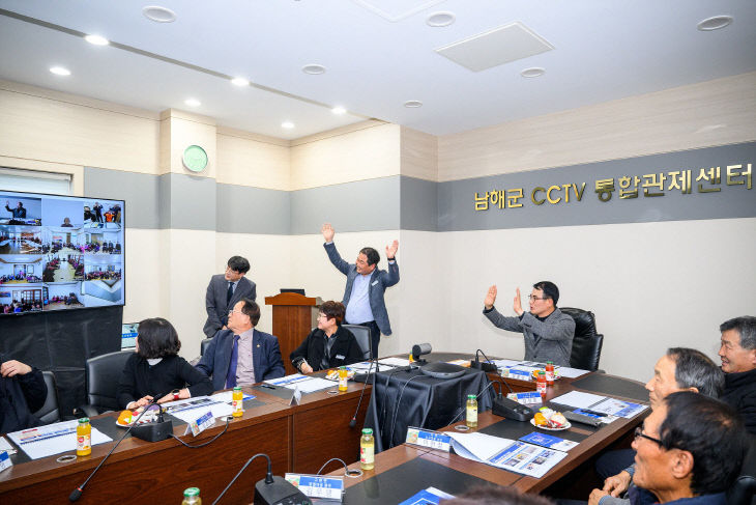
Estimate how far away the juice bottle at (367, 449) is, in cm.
170.1
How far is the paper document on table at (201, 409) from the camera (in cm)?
233.4
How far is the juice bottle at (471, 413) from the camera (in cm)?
211.9
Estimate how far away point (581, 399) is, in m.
2.514
